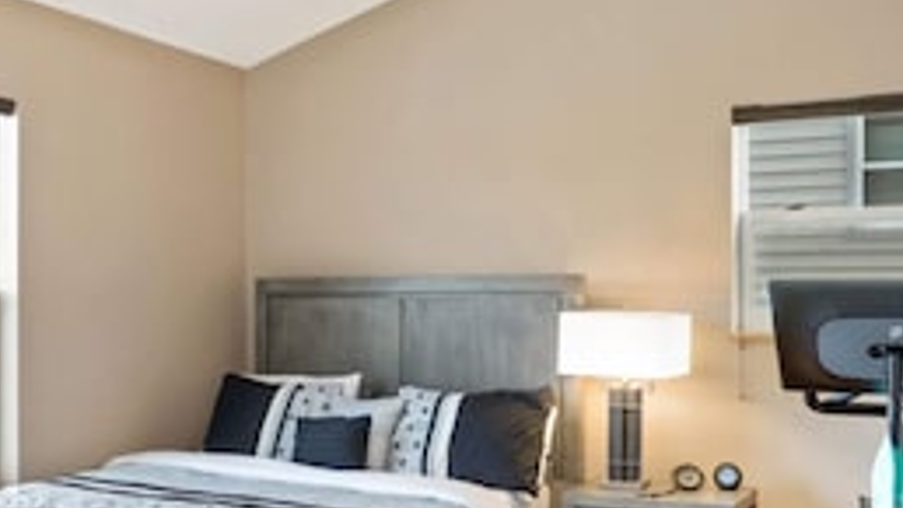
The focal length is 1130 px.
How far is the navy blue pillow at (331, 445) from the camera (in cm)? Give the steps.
Edge pixels: (293, 442), (369, 442)
Physical size ≈ 29.8 cm
Size in the image = 369 − 293 = 76 px
Depth = focal length × physical size ÷ size in the image = 1130 × 29.8 ÷ 76 = 443.1 cm
